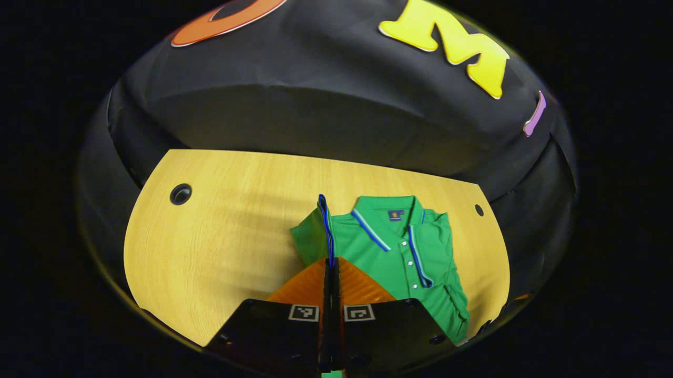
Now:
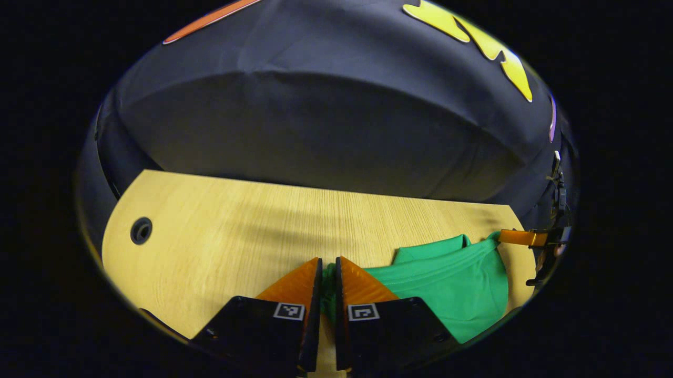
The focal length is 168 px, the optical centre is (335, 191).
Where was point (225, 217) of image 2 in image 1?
[249, 175]
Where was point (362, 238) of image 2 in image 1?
[336, 188]
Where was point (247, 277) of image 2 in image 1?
[265, 208]
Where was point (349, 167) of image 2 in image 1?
[330, 143]
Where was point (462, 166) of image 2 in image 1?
[417, 144]
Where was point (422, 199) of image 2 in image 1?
[386, 167]
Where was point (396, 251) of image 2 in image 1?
[357, 199]
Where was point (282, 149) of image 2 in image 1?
[287, 132]
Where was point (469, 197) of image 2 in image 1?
[431, 170]
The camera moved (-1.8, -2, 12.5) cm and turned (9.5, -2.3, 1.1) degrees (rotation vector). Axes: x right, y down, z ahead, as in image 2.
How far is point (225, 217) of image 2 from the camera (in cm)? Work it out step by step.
Match in image 1: (249, 175)
Lens distortion: too large to triangulate
Depth ≈ 17.4 cm
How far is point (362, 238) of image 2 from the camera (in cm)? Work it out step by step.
Match in image 1: (336, 188)
Lens distortion: too large to triangulate
Depth ≈ 19.7 cm
